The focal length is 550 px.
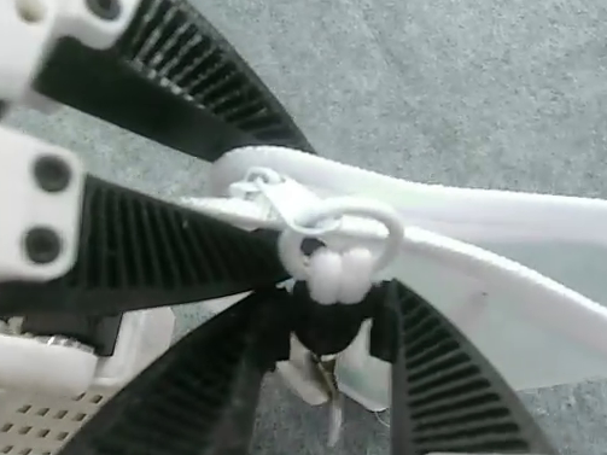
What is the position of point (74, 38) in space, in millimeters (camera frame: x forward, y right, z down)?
(95, -39, -32)

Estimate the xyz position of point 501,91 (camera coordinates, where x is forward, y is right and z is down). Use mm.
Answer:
(391, 143, -98)

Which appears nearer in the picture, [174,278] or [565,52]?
[174,278]

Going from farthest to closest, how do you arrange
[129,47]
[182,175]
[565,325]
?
[182,175], [565,325], [129,47]

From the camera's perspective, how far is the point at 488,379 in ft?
0.319

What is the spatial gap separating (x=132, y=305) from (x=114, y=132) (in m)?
0.286

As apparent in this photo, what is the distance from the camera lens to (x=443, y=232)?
0.405 feet

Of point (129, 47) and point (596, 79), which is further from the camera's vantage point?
point (596, 79)

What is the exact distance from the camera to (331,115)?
374mm

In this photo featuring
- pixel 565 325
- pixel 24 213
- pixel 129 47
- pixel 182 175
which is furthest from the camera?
pixel 182 175

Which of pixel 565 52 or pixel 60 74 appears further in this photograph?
pixel 565 52

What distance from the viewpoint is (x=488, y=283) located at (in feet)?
0.407

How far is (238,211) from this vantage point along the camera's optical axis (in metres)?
0.117

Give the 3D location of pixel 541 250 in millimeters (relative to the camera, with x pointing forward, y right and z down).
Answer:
(127, 56, 5)

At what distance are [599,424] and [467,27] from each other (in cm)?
28.8

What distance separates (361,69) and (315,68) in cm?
3.3

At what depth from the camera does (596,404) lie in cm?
30.5

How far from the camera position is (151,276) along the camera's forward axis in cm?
10.1

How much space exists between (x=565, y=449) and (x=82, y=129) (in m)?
0.344

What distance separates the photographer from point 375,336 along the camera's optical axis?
0.124 metres

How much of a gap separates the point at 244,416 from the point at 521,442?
0.046 metres

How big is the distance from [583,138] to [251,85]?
0.332m

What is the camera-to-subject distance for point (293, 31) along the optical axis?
1.317 feet
